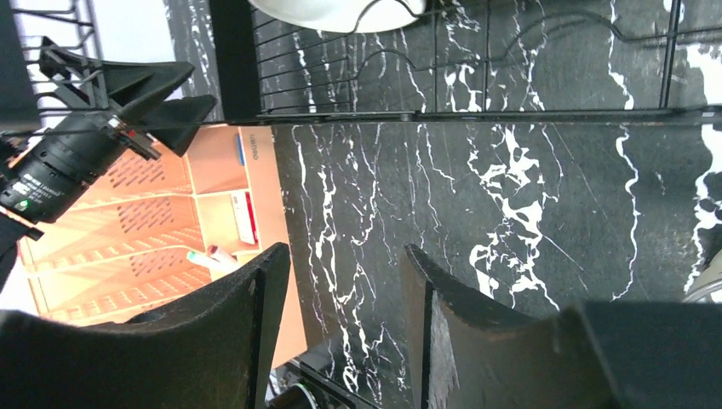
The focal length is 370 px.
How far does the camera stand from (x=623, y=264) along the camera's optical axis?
214 mm

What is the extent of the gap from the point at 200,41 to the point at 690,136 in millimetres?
603

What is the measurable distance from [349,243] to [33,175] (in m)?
0.30

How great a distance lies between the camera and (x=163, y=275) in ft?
2.20

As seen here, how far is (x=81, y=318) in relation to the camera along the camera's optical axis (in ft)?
1.80

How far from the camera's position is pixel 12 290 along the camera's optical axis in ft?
1.80

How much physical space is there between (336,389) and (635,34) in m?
0.48

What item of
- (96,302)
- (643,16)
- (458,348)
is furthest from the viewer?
(96,302)

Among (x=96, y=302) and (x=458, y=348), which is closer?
(x=458, y=348)

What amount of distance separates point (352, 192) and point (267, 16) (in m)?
0.23

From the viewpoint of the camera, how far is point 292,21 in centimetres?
28.9

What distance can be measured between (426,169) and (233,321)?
243 mm

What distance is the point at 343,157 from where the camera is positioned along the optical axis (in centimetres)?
37.6

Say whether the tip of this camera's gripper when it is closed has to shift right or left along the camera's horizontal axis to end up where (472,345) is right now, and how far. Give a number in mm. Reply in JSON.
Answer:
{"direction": "right", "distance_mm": 25}

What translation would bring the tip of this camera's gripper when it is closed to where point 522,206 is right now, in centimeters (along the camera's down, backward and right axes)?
(-1.9, -10.3, 11.8)

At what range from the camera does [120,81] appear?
339mm

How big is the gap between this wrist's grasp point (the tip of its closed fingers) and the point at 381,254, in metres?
0.22

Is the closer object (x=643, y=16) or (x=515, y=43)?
(x=643, y=16)

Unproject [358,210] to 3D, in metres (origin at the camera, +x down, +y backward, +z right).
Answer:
(0.002, -0.378, -0.003)

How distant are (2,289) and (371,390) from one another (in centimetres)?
37.2

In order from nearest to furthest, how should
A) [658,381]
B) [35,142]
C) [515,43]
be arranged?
[658,381] → [515,43] → [35,142]

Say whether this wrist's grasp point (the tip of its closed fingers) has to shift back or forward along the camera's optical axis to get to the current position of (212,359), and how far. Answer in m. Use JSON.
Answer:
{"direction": "back", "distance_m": 0.078}

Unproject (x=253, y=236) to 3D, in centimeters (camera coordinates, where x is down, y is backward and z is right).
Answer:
(3.7, -48.1, -14.1)

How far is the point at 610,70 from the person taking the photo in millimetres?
199

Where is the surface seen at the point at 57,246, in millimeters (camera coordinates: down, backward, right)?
(60, -572, -477)

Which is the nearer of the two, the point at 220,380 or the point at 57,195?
the point at 220,380

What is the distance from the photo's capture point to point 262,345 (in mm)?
107
